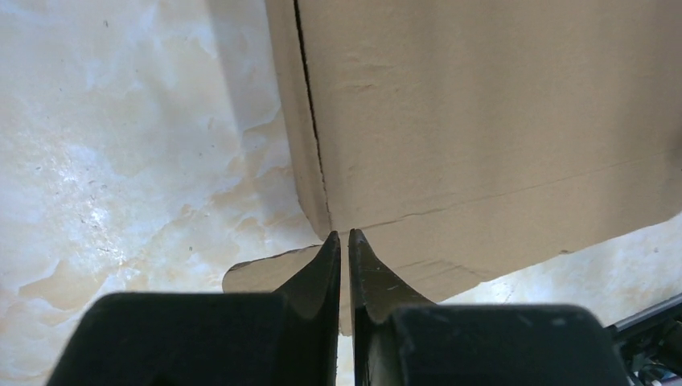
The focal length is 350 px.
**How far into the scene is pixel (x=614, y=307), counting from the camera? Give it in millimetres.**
380 mm.

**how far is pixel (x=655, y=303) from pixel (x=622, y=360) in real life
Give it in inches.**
3.1 in or so.

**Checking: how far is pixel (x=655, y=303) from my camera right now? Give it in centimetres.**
It's about 40.5 cm away.

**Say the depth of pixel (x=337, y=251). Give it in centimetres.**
Estimated at 11.6 cm.

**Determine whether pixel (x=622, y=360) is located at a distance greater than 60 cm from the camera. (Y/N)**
N.

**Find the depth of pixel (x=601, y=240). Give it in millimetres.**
About 235 mm.

